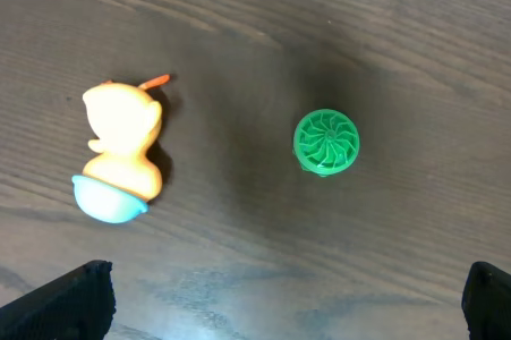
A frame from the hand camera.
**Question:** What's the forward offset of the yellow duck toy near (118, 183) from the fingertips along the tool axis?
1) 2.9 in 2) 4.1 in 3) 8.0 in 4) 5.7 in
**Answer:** 4

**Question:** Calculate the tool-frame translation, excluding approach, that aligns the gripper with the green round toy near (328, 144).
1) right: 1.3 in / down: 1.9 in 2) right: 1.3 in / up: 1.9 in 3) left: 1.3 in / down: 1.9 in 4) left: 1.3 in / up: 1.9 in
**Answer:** 1

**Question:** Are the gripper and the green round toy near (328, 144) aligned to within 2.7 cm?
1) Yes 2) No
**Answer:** 2

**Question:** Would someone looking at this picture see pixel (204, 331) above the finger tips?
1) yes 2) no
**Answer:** 2

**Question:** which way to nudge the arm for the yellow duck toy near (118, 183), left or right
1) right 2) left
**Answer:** 2

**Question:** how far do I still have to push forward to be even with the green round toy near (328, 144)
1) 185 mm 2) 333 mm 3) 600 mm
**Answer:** 1

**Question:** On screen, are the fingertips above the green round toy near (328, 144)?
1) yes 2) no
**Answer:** 2

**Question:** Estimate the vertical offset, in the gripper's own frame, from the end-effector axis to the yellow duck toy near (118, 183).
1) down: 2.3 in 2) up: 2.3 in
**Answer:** 1

